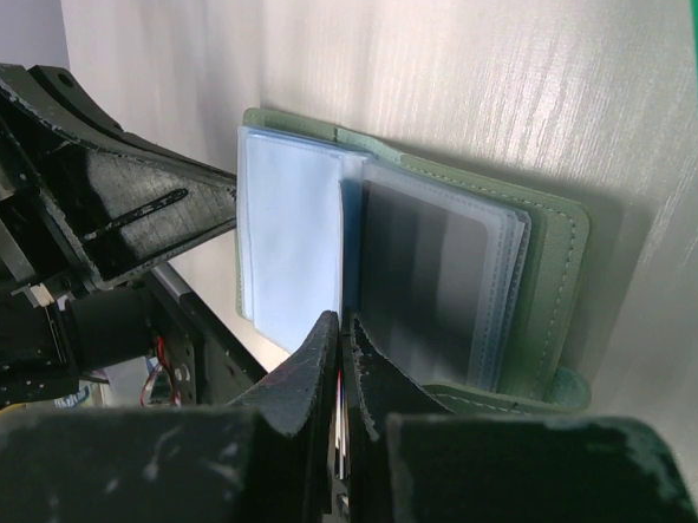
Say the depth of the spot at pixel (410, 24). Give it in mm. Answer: Roughly 135 millimeters
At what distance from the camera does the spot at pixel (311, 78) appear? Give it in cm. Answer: Roughly 17.8 centimeters
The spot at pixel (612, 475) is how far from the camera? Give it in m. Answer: Roughly 0.031 meters
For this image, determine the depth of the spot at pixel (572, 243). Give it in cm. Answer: Roughly 10.6 centimeters
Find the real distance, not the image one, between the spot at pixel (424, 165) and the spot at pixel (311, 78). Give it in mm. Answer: Roughly 71 millimeters
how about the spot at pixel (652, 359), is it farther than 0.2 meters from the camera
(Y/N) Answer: N
